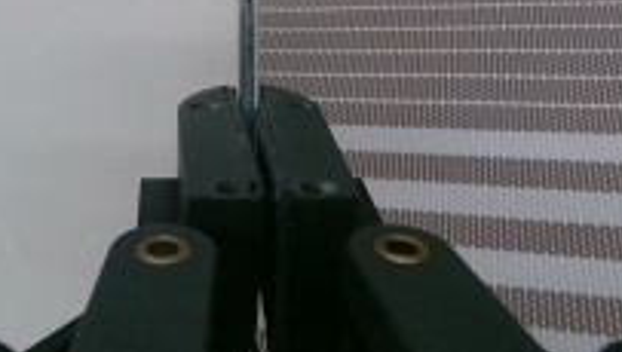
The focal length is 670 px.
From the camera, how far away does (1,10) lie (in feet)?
0.496

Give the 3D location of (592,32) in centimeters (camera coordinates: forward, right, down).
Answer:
(25.8, 10.0, -5.3)

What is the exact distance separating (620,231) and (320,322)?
0.161m

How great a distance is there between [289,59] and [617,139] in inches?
4.57

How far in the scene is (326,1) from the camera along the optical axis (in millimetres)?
286

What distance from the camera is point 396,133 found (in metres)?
0.242

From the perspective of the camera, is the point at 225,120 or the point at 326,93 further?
the point at 326,93

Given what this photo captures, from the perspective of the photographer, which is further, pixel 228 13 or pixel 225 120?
pixel 228 13

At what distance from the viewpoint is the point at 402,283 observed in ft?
0.219

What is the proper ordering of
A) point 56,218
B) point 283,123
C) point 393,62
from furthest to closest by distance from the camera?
1. point 393,62
2. point 56,218
3. point 283,123

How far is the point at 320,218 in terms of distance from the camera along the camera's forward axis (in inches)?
2.91

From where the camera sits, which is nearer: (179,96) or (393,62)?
(179,96)

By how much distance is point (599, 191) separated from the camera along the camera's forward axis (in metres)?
0.221

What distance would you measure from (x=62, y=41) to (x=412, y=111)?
138 mm

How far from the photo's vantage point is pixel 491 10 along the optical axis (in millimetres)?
270

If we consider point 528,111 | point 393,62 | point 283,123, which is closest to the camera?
point 283,123

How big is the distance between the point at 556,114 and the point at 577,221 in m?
0.041

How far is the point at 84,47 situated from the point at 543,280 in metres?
0.144

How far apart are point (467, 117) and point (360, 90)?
0.039m

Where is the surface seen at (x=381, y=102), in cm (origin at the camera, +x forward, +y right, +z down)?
(25.1, 2.5, -2.7)

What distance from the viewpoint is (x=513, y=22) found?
0.870ft

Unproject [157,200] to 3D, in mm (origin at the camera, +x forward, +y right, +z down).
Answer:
(80, -19, 3)

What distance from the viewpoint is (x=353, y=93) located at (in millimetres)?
255
